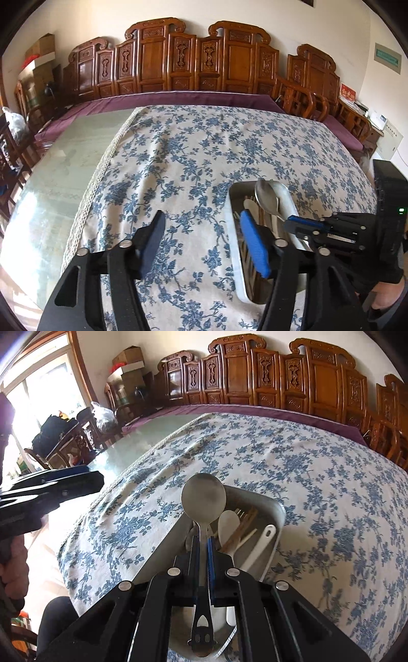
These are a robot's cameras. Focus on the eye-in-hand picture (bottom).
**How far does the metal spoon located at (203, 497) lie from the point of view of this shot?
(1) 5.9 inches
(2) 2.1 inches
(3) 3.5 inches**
(1)

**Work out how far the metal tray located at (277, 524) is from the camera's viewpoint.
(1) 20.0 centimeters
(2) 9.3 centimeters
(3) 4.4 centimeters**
(1)

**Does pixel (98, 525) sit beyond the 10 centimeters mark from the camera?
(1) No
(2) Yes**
(2)

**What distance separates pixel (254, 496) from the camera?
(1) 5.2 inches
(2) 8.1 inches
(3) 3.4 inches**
(2)

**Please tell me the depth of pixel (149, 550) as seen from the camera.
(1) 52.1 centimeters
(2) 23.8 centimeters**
(2)

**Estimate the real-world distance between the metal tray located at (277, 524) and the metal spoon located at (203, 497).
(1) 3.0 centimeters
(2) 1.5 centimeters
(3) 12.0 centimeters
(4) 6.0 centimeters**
(3)

